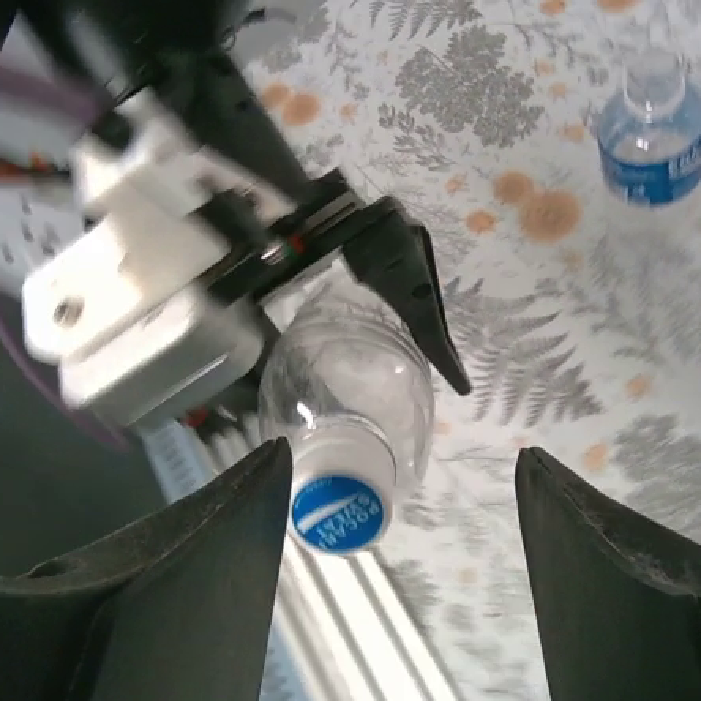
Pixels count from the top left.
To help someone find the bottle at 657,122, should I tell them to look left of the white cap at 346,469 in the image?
no
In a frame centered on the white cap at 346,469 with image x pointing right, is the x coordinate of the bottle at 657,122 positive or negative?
positive
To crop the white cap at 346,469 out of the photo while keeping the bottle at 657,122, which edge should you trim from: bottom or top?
bottom
